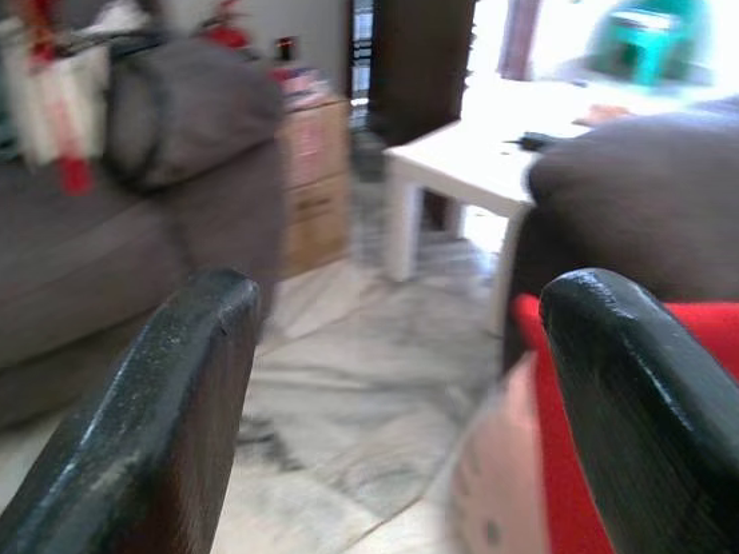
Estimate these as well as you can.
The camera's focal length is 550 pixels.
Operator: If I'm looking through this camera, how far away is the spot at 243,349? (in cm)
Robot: 9.1
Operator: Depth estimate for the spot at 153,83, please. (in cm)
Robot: 80.2
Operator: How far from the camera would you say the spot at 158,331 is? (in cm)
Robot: 7.1
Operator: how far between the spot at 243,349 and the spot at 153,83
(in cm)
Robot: 83.2
